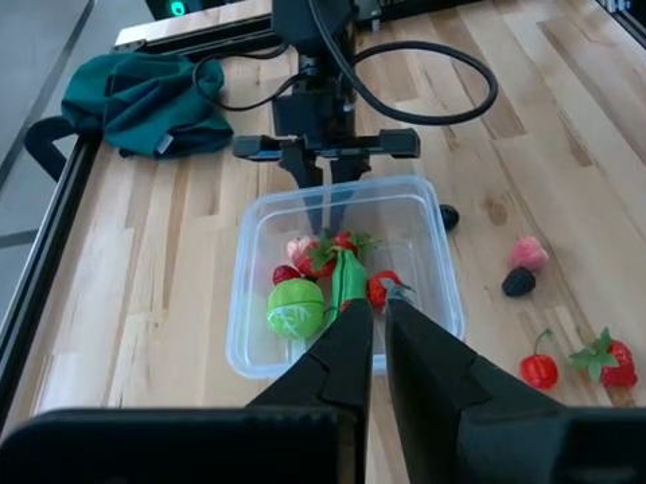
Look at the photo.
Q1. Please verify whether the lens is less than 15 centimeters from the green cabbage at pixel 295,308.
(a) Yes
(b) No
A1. (b) No

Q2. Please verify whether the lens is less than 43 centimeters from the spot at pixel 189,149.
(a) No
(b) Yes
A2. (a) No

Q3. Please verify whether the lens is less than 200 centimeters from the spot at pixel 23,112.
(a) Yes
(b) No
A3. (b) No

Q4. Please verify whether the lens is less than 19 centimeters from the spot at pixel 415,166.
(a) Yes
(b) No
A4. (b) No

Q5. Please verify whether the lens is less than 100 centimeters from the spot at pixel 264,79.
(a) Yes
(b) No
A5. (a) Yes

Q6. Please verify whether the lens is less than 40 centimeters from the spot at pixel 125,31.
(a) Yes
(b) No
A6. (b) No

